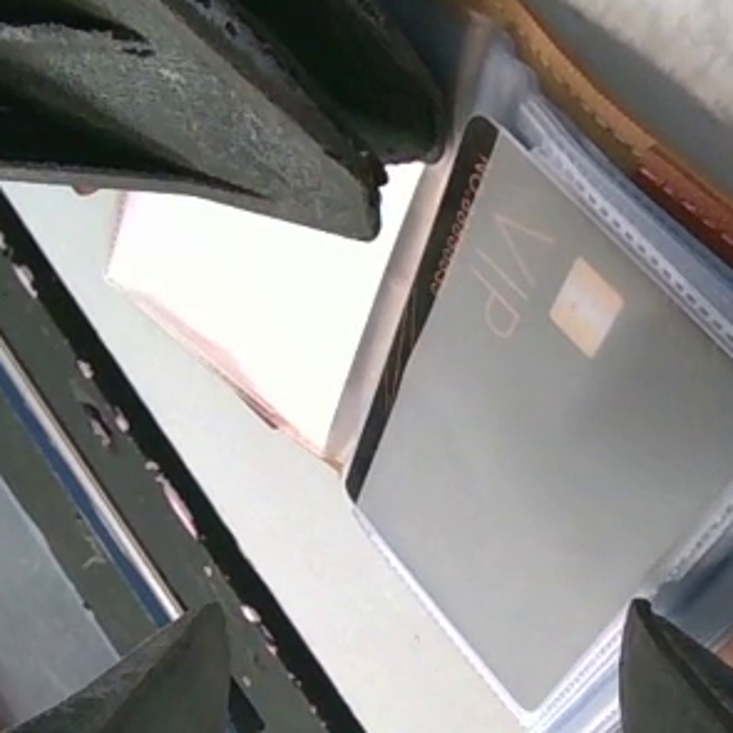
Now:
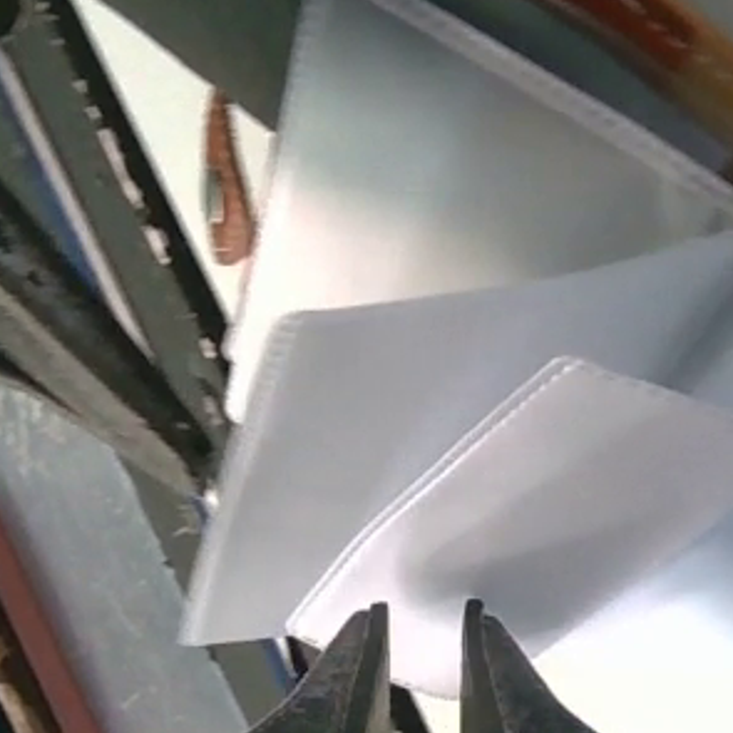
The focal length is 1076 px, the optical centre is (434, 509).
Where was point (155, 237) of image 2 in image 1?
[22, 273]
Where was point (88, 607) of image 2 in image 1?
[26, 687]
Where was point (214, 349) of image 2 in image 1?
[91, 369]
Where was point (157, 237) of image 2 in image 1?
[23, 273]
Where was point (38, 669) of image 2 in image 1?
out of view
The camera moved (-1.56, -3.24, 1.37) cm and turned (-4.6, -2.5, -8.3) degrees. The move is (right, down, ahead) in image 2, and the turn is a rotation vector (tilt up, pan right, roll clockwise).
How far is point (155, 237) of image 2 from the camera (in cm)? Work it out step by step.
Match in image 1: (22, 273)
Lens distortion: small
Corrected for the turn = (22, 273) rotated by (4.6, 2.5, 8.3) degrees = (111, 131)
Parallax in y = 131 − 237 = -106 px
Pixels from centre = 131 − 509 = -378 px
Depth = (focal length × move down − pixels from centre × move ahead) ÷ parallax = (1076 × (-3.24) − (-378) × 1.37) ÷ (-106) = (-3486.24 − (-517.86)) ÷ (-106) = -2968.38 ÷ (-106) = 28.0 cm
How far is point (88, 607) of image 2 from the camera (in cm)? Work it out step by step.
Match in image 1: (26, 687)
Lens distortion: small
Corrected for the turn = (26, 687) rotated by (4.6, 2.5, 8.3) degrees = (67, 542)
Parallax in y = 542 − 607 = -65 px
Pixels from centre = 542 − 509 = 33 px
Depth = (focal length × move down − pixels from centre × move ahead) ÷ parallax = (1076 × (-3.24) − 33 × 1.37) ÷ (-65) = (-3486.24 − 45.21) ÷ (-65) = -3531.45 ÷ (-65) = 54.3 cm
